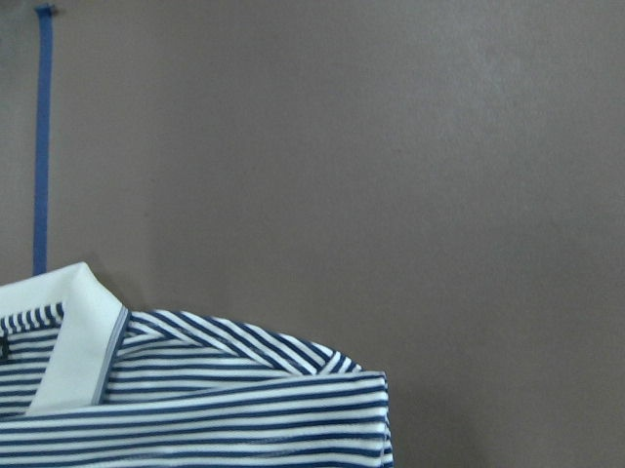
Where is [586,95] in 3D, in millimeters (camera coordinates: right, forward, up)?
(139, 229, 70)

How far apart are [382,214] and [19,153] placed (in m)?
0.239

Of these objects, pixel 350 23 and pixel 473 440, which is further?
pixel 350 23

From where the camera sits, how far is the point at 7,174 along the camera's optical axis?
293 millimetres

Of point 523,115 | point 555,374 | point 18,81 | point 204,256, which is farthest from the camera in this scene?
point 18,81

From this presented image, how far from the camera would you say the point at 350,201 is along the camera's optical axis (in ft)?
0.803

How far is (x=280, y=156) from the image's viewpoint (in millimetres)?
258

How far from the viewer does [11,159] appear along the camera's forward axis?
0.295 m

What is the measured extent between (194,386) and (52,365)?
0.088 meters

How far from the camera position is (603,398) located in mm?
205

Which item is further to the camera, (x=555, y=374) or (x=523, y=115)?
(x=523, y=115)

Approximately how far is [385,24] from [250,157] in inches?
4.27

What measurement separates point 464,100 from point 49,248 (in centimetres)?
25.9

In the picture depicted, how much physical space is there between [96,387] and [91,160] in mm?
137

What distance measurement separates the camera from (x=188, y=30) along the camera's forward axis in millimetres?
285

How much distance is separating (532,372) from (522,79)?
14.9 cm

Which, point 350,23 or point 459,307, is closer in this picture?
point 459,307

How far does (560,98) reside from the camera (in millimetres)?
231

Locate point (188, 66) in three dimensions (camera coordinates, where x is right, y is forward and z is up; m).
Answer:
(-0.077, 0.280, 0.103)

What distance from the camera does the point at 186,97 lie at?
0.908 ft

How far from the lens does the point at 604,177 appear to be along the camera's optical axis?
0.220 meters

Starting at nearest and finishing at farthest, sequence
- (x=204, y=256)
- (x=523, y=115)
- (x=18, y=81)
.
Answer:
(x=523, y=115) → (x=204, y=256) → (x=18, y=81)

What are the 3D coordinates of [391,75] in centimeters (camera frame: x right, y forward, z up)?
(4.3, 25.2, 8.8)
